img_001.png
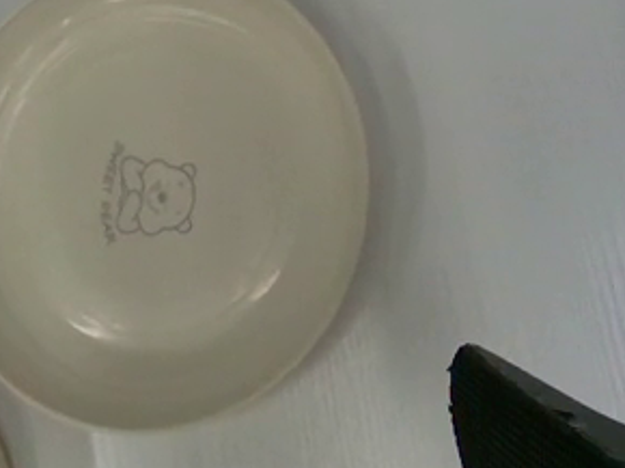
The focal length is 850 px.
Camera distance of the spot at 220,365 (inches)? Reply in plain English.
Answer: It's roughly 13.7 in from the lens.
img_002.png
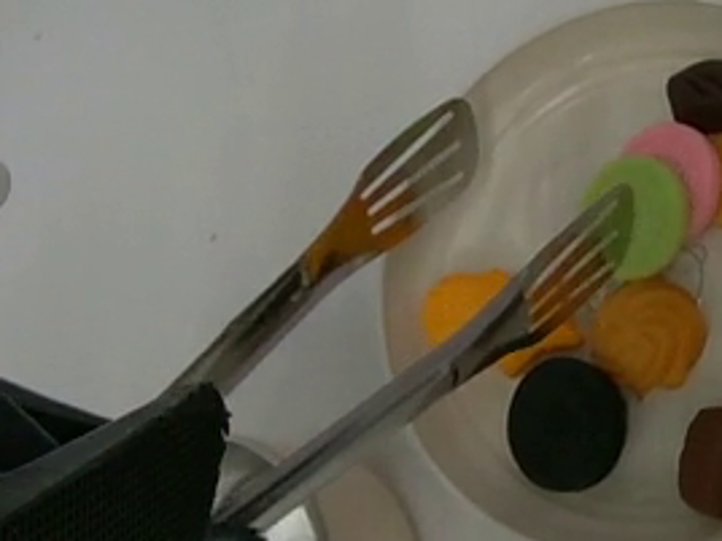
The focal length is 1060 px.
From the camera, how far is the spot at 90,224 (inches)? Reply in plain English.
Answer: 21.7 in from the camera.
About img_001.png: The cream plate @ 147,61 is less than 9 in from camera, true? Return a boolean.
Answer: False
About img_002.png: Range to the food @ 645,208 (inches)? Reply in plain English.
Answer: 14.0 in or so.
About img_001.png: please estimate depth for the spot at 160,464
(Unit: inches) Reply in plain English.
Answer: Somewhere near 14.2 in.
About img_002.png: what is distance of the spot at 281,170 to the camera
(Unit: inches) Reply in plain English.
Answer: I'd say 19.1 in.
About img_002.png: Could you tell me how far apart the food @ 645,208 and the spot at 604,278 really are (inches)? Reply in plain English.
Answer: I'd say 1.1 in.
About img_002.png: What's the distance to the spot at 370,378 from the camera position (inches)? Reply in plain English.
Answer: Somewhere near 17.1 in.
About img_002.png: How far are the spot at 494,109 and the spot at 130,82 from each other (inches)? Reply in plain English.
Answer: Just about 8.9 in.
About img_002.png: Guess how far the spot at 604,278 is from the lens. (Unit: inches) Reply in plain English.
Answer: About 14.3 in from the camera.
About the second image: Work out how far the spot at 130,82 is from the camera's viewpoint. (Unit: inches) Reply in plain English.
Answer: Estimated at 22.0 in.
